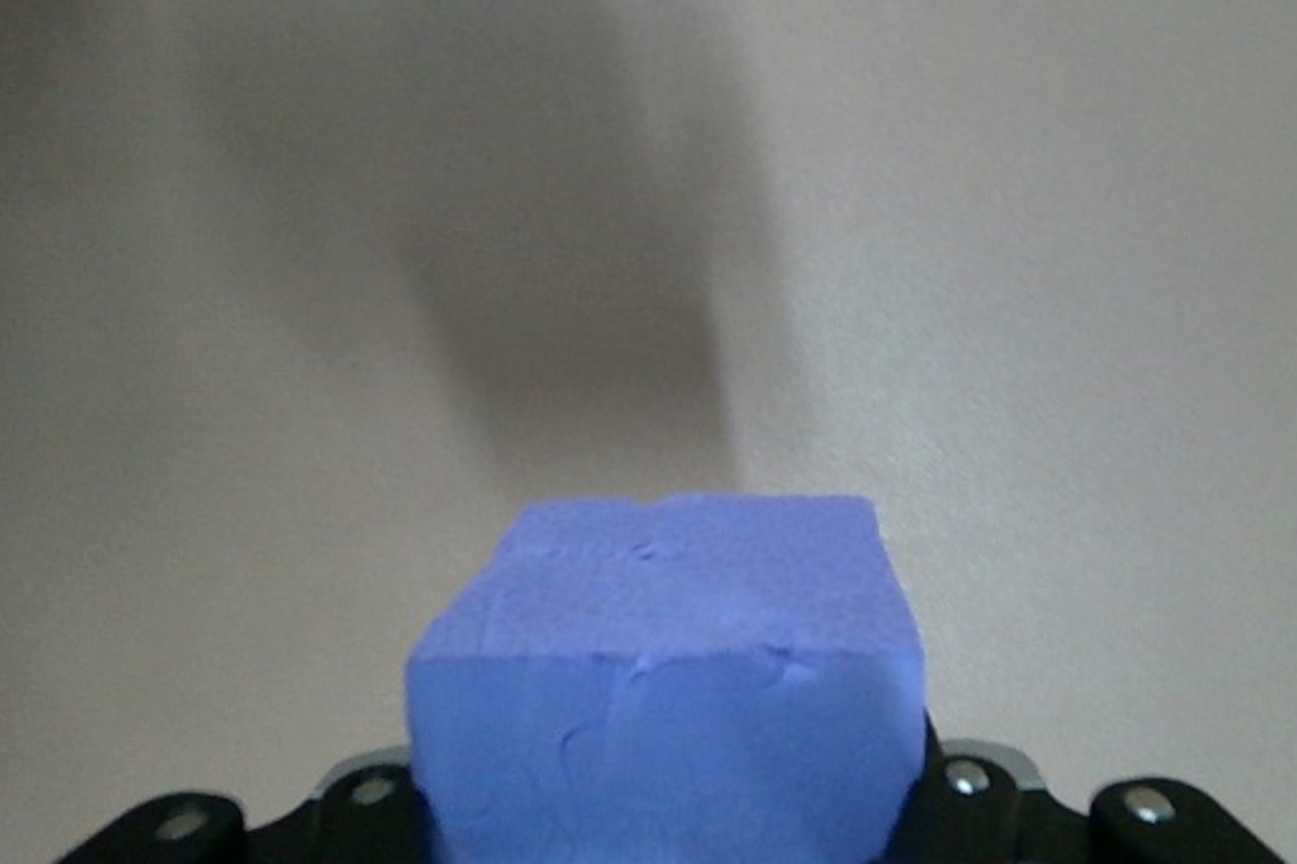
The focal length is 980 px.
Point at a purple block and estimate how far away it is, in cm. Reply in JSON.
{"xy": [667, 703], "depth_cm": 10.8}
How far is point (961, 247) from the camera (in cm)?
26.6
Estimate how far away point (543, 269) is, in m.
0.260
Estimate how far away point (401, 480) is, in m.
0.265
